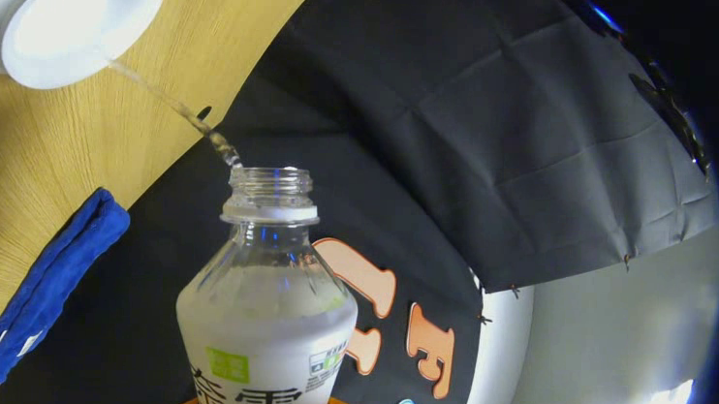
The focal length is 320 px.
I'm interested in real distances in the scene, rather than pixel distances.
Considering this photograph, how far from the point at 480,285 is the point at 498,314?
0.291 m

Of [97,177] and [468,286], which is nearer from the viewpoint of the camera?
[97,177]

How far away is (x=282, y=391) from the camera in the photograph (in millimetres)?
65

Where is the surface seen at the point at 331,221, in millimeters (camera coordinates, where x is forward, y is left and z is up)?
(751, 67, -53)

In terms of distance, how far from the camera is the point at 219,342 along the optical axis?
6.0 cm

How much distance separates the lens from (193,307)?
0.213 feet

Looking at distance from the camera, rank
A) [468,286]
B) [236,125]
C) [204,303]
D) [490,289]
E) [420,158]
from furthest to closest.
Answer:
1. [490,289]
2. [468,286]
3. [420,158]
4. [236,125]
5. [204,303]

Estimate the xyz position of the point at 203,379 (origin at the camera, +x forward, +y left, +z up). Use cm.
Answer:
(6.4, 4.0, -5.5)

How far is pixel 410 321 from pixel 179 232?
0.664 meters

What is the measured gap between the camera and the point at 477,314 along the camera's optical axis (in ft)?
4.237

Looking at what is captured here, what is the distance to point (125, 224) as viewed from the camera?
15.71 inches

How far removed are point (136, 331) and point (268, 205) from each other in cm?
46.2

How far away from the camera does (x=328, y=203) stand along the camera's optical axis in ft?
2.545

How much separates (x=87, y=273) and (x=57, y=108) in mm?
369

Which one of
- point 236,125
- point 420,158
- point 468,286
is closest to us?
point 236,125

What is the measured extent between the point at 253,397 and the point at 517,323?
1984 millimetres

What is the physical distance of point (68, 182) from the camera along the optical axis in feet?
0.711

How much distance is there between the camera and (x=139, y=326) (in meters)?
0.350

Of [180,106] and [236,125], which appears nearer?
[180,106]

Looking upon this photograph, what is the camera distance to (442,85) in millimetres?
849

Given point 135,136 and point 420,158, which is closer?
point 135,136

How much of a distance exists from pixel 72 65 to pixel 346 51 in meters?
0.814

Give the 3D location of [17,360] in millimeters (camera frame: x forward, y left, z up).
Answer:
(172, 469, -236)
